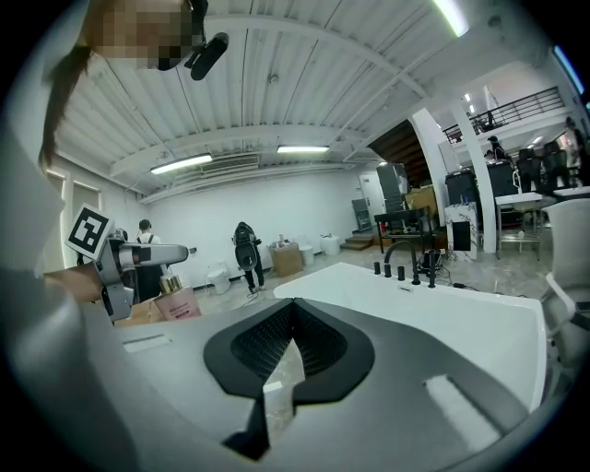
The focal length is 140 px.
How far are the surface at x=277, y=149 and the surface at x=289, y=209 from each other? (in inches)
66.7 inches.

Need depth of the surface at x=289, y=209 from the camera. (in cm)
382.4 centimetres.

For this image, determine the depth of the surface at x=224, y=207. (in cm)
330.6 centimetres.

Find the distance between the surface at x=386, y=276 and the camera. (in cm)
82.4 centimetres.

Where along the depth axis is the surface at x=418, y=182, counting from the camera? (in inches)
128.7 inches.

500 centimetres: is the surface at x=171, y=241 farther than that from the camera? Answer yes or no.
No.

